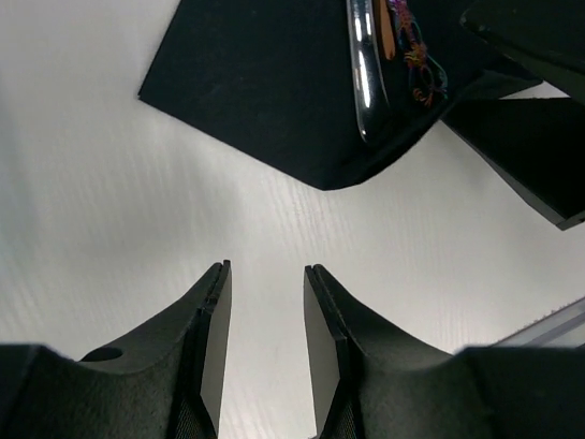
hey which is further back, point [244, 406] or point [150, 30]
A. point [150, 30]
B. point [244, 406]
B. point [244, 406]
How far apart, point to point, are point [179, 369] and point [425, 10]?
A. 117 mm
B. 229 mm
B. 229 mm
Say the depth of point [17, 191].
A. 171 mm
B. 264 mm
A. 171 mm
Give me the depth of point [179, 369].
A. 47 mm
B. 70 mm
B. 70 mm
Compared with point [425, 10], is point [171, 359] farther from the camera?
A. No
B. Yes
A. No
